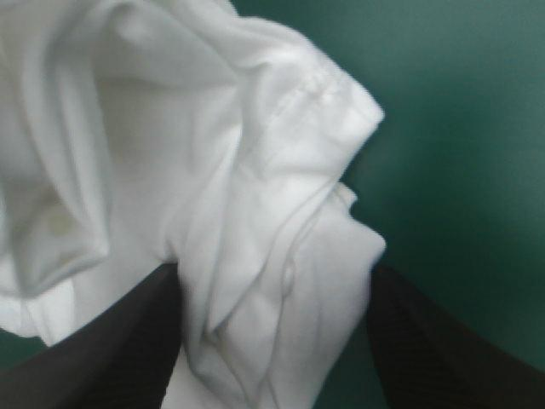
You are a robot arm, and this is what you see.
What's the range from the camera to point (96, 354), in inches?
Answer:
Around 2.9 in.
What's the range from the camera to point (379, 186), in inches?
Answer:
Around 4.8 in.
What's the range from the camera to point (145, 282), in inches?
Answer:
Around 4.1 in.
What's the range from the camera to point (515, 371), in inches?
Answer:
Around 2.8 in.
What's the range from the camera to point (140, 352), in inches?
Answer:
Around 3.5 in.
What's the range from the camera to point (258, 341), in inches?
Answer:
Around 4.7 in.
